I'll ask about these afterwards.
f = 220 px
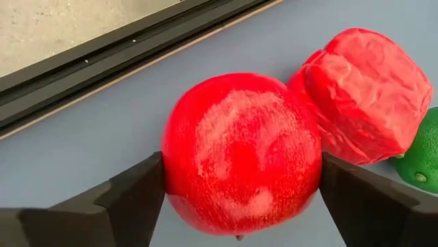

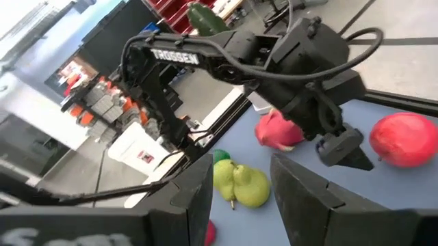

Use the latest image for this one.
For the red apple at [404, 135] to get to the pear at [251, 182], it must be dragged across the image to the left.
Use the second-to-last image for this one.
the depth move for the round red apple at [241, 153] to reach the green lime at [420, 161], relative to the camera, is farther
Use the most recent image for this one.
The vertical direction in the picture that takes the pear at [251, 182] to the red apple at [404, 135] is up.
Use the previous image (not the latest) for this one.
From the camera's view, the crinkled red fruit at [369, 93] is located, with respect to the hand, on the right.
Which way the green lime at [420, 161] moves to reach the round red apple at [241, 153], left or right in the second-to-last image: left.
